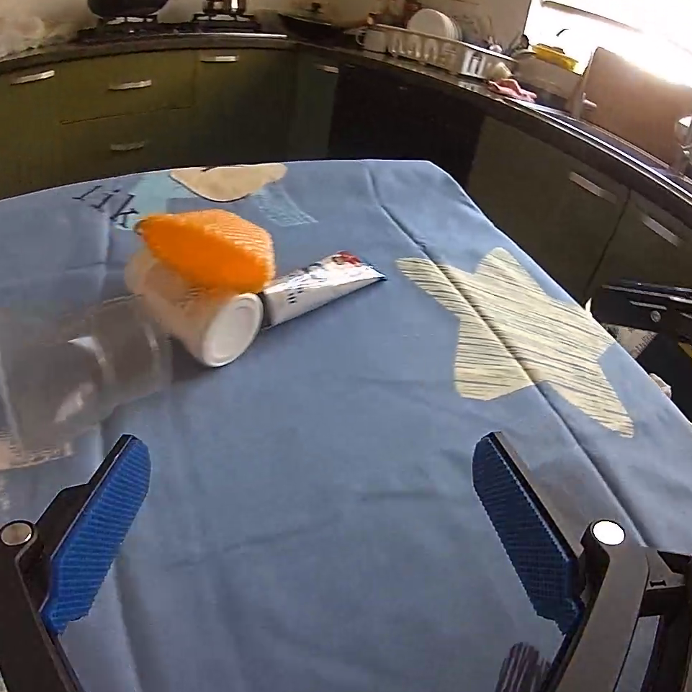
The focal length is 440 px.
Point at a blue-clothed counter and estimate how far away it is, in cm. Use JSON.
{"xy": [310, 499], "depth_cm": 19.2}
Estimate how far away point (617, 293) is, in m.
0.183
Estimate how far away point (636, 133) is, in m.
0.922
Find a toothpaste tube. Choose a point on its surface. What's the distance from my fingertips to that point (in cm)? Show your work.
Where the fingertips would meet: pixel (303, 441), depth: about 13.1 cm
Toothpaste tube: pixel (281, 304), depth: about 25.9 cm
Ahead = object depth - fingertip depth = 25.9 - 13.1 = 12.8 cm
Right of the fingertips: about -1.3 cm
Down from the fingertips: about -4.7 cm
Total distance = sqrt(ahead^2 + right^2 + down^2) = sqrt(12.8^2 + (-1.3)^2 + (-4.7)^2) = 13.7 cm
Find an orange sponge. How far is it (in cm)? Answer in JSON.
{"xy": [206, 247], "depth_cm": 20.1}
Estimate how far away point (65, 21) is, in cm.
127.5
